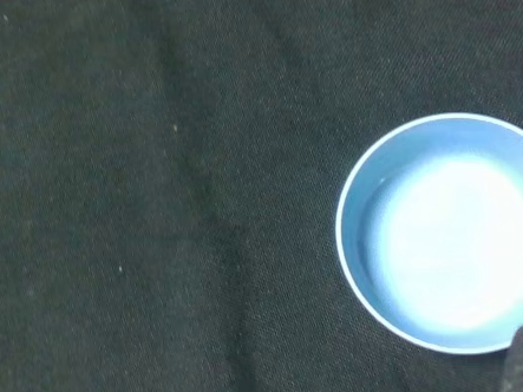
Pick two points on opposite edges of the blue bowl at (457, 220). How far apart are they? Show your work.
True size ≈ 11.3 cm
Opposite edges: (458, 113), (458, 352)
Size in pixels = 352 − 113 = 239 px
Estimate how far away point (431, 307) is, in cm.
38.5
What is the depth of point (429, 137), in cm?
36.7
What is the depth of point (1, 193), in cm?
43.2
